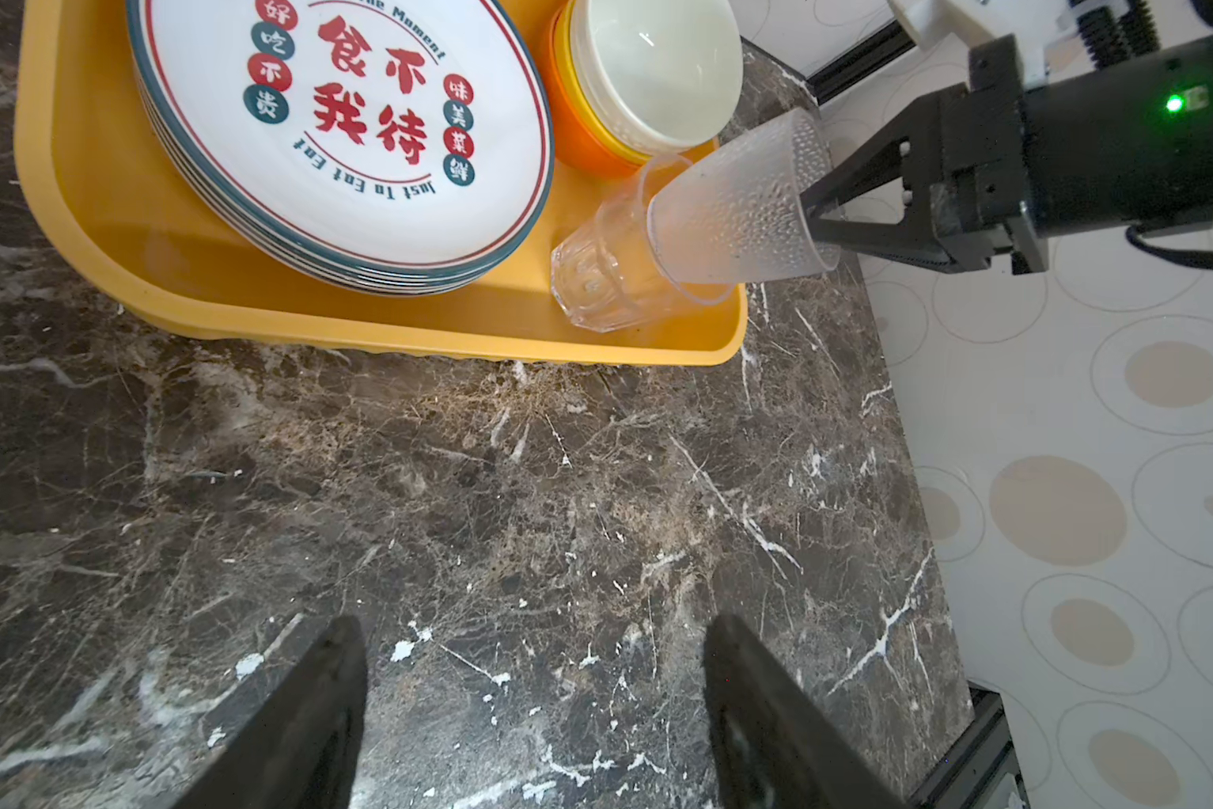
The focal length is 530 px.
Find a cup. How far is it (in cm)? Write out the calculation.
Pixel: (612, 288)
Endpoints: (612, 195), (654, 320)
Size in the image = √((654 − 612)² + (320 − 195)²) = 132 px
Physical size ≈ 7.1 cm
Depth = focal length × physical size ÷ size in the image = 530 × 7.1 ÷ 132 = 28.5 cm
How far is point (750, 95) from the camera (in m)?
0.587
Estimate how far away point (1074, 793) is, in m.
0.542
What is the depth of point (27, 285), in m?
0.199
